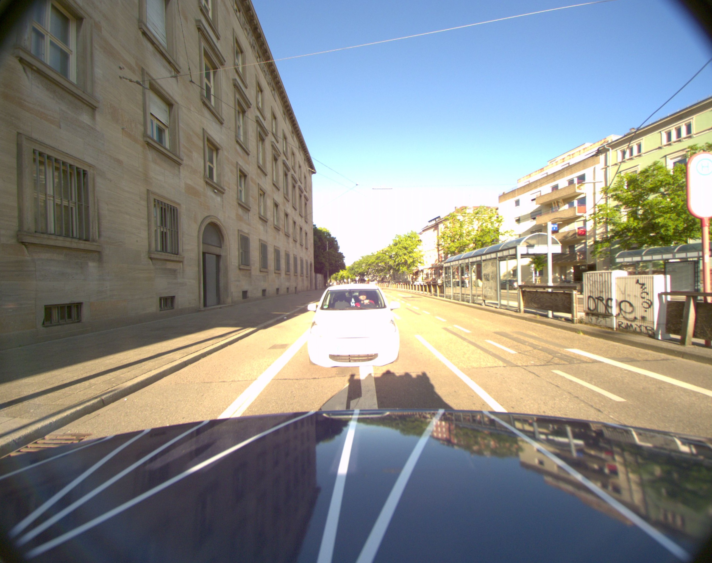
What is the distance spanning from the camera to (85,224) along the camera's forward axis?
676cm

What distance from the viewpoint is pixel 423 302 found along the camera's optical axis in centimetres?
1697

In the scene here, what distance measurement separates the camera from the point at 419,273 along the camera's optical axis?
240ft

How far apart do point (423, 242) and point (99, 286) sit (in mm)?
69206

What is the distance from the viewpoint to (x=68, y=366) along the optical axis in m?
4.82

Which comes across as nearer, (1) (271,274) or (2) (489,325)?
(2) (489,325)

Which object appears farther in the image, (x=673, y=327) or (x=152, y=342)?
(x=152, y=342)

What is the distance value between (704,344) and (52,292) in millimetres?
13785

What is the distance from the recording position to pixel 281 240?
79.2 feet

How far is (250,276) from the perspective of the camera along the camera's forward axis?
17.2 meters

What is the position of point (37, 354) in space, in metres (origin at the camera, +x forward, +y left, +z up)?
(5.48, 7.01, -1.54)

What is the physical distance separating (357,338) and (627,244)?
106 feet

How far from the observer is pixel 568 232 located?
101ft

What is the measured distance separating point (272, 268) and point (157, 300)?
40.7 feet

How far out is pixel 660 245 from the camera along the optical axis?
20345 mm

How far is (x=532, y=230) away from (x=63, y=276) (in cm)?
4616

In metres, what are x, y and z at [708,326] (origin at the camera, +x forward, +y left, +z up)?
(4.44, -6.24, -0.74)

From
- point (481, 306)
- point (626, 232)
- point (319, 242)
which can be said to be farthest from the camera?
point (319, 242)

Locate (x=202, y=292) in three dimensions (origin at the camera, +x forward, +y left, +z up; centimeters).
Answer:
(1191, 739, -37)

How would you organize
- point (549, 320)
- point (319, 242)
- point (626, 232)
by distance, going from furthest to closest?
point (319, 242)
point (626, 232)
point (549, 320)

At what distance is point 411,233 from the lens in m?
70.1

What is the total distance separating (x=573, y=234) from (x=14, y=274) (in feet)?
138

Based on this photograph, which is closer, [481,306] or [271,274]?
[481,306]
